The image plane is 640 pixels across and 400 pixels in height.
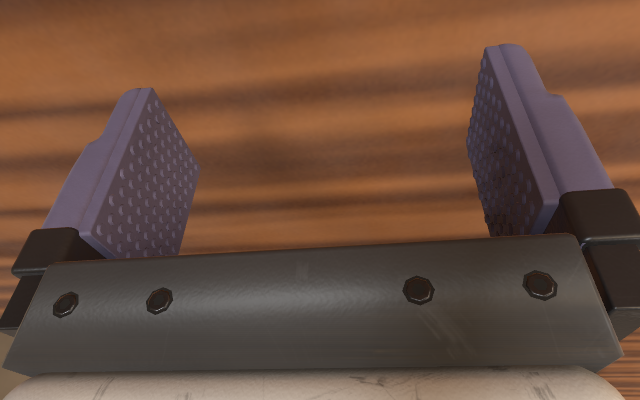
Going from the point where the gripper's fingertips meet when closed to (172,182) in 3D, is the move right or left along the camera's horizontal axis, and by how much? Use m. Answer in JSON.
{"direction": "left", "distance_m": 0.046}

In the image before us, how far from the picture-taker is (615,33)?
0.471ft

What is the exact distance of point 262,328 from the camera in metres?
0.063

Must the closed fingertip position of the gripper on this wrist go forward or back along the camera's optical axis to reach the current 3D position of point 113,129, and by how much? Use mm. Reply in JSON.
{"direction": "back", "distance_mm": 19}

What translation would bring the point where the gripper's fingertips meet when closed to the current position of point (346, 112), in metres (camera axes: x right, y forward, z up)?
(0.012, 0.048, 0.012)

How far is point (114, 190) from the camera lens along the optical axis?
9.9cm

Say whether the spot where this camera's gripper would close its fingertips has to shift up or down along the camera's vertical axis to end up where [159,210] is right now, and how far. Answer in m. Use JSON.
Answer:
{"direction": "down", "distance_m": 0.030}

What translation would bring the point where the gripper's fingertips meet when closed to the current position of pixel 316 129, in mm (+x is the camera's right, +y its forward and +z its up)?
(-1, 56, 6)

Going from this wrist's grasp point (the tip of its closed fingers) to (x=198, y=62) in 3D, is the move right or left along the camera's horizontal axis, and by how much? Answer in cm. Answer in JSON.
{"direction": "left", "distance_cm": 4.7}

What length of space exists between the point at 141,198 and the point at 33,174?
0.496 ft

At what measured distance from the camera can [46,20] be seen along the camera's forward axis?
0.476ft

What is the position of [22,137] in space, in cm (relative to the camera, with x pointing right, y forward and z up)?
(-14.4, 19.4, 3.0)

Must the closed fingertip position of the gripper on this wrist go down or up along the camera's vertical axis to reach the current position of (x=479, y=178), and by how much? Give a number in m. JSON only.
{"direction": "down", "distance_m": 0.020}

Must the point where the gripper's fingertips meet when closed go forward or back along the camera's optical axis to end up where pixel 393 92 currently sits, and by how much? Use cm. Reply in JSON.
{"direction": "forward", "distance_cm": 3.8}

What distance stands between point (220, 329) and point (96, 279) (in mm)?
27

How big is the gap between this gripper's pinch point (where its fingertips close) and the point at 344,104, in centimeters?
4.8

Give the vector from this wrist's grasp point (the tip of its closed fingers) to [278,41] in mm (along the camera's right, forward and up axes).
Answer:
(-15, 21, 32)

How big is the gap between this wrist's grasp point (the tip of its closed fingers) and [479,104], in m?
0.048

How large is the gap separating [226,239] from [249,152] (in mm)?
89

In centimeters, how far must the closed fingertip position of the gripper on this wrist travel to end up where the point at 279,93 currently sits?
4.7
